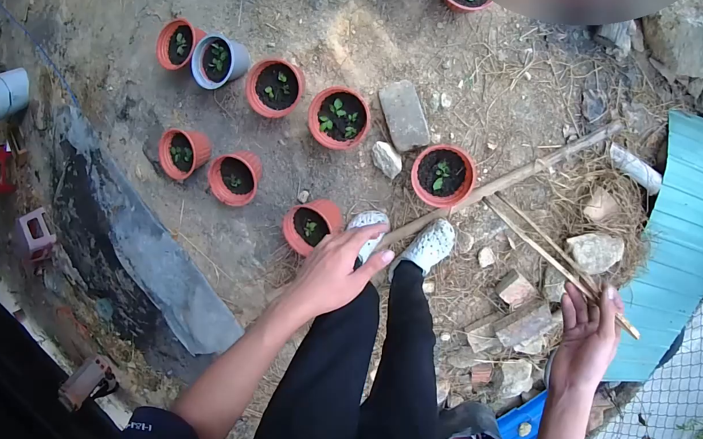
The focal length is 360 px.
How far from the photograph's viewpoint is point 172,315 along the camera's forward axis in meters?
1.390

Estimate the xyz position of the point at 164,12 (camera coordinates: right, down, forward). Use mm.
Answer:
(-766, -774, 1067)

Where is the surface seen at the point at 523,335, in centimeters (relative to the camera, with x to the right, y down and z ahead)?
(59.5, 42.8, 110.6)

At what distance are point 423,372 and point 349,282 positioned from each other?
31.7 centimetres

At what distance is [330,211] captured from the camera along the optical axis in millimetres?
1100

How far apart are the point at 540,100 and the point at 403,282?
2.234ft

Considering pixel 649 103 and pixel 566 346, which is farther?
pixel 649 103

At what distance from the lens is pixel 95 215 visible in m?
1.378

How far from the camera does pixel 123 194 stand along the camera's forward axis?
1.325m

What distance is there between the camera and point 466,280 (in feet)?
3.809

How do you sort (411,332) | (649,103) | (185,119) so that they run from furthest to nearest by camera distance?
(185,119)
(649,103)
(411,332)

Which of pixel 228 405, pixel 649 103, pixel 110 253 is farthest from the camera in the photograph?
pixel 110 253

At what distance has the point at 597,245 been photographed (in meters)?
0.915

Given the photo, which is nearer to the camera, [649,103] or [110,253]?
[649,103]

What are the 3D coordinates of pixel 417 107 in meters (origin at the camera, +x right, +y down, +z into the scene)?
(0.189, -0.326, 0.980)

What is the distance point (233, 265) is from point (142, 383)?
120.2 cm

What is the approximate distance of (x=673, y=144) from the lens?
764 mm

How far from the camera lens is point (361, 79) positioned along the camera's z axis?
101.4cm

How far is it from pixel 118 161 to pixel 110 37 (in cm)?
55.0

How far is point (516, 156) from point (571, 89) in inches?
11.12

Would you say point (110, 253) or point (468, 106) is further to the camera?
point (110, 253)

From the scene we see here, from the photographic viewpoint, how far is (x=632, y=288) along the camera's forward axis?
94.8 centimetres

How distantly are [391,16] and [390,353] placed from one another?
0.921 metres
